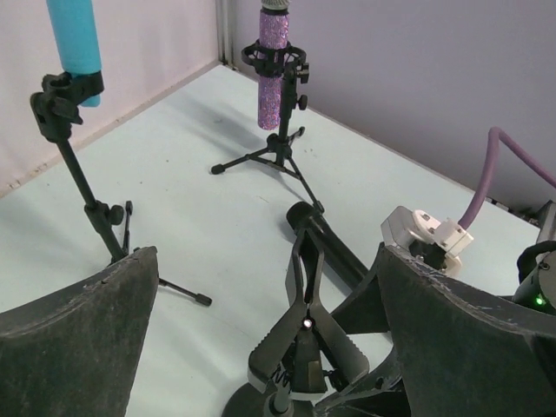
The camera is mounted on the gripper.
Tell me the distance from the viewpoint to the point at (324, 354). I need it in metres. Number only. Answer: 0.171
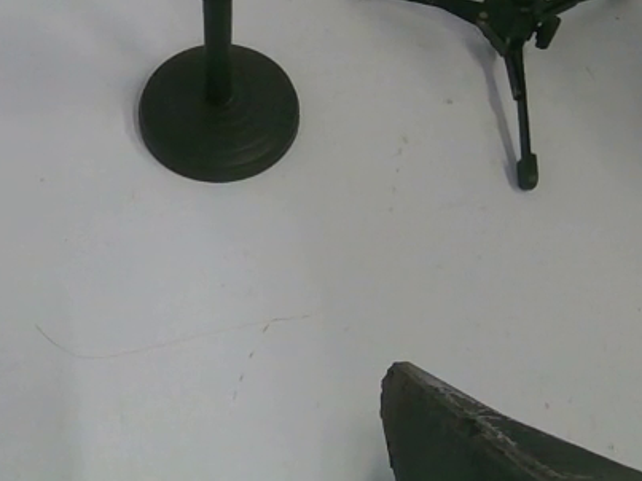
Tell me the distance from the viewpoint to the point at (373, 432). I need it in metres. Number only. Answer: 0.386
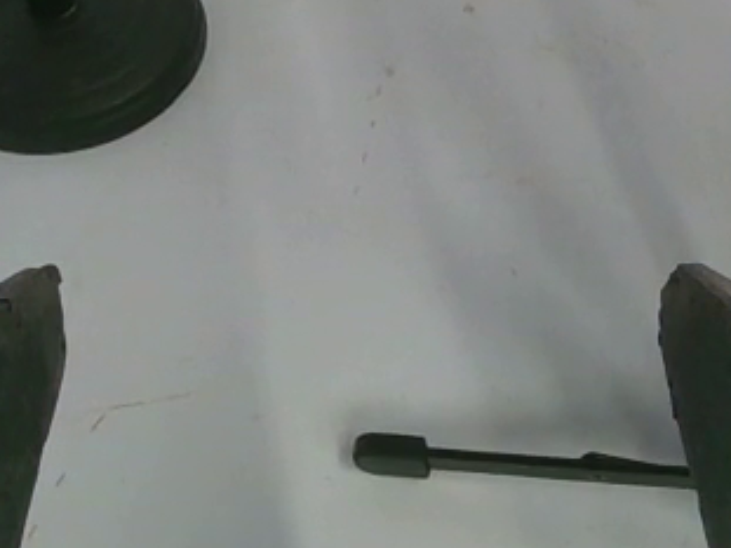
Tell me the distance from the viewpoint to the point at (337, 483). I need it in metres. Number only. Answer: 0.301
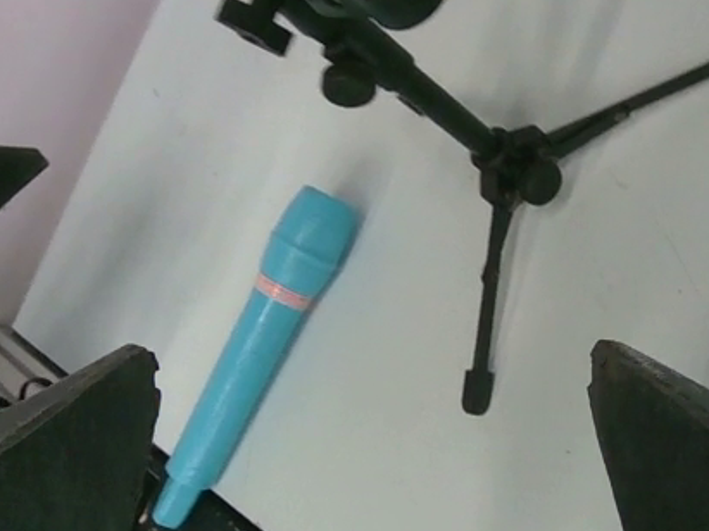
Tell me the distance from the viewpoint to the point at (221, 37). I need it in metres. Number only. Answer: 0.685
